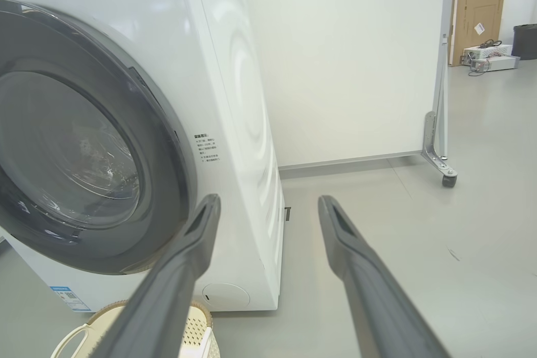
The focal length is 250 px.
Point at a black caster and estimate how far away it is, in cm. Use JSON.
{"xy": [449, 181], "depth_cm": 82.4}
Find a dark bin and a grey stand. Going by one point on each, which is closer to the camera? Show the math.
Dark bin: pixel (529, 32), depth ≈ 193.6 cm
Grey stand: pixel (429, 154), depth ≈ 93.5 cm
Depths: 93.5 < 193.6
Closer to the camera: grey stand
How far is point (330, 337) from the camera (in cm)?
50.5
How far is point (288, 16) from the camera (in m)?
0.75
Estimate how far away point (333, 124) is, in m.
0.92
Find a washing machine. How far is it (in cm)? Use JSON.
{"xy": [92, 183], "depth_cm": 46.7}
